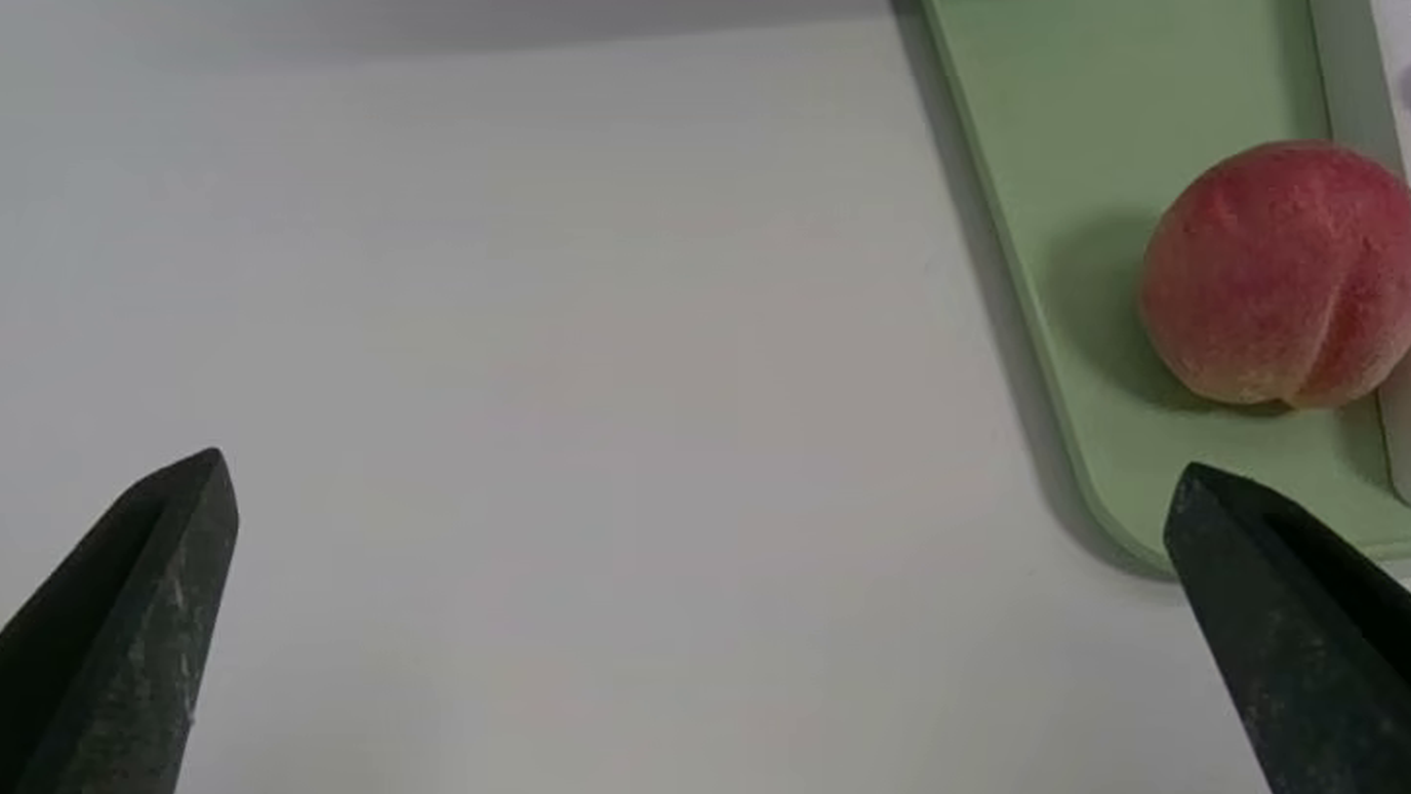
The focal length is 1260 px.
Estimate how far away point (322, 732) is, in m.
0.32
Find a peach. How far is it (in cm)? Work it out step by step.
Pixel: (1292, 242)
Edges: (1281, 400), (1295, 143)
Apparent size = sqrt((1295 - 1281)**2 + (400 - 143)**2) = 257 px
True size ~ 6.6 cm
Distance from the camera = focal length * true size / apparent size = 1260 * 6.6 / 257 = 32.4 cm
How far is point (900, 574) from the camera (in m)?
0.34
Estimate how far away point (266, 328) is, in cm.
37.1
